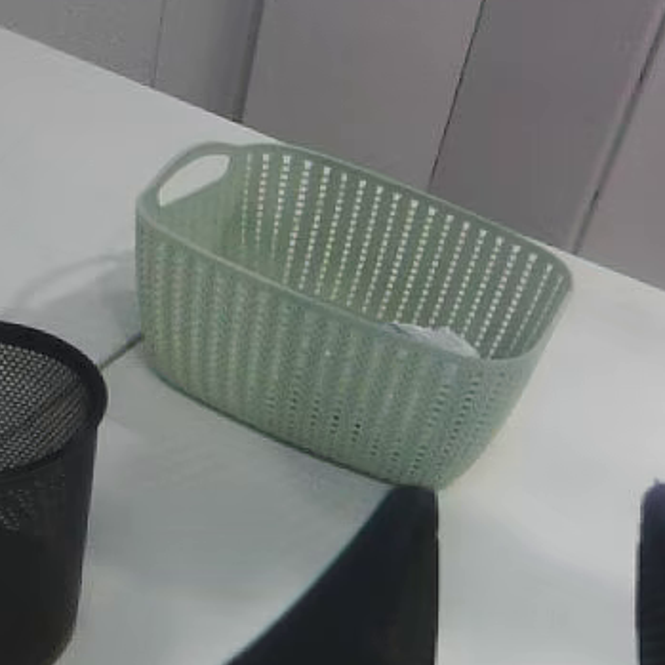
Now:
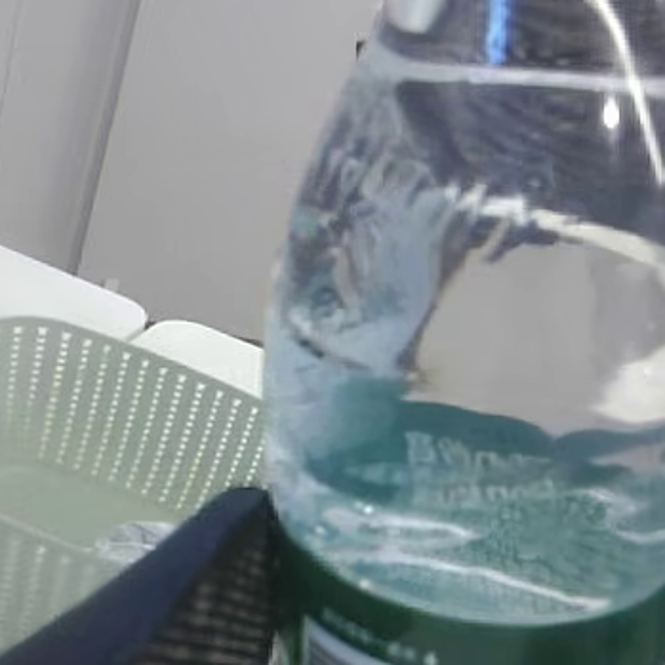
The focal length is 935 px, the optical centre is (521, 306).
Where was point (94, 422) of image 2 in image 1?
[332, 248]
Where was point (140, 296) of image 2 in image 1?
hidden
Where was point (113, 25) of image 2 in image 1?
out of view
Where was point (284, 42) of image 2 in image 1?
out of view
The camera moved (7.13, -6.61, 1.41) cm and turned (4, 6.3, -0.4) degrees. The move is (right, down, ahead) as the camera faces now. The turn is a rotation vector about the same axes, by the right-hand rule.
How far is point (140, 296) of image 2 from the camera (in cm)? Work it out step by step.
Same point in image 1: hidden, so can't triangulate
Estimated depth ≈ 201.1 cm
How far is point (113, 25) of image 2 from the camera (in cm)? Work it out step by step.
Same point in image 1: out of view, so can't triangulate
Estimated depth ≈ 174.5 cm
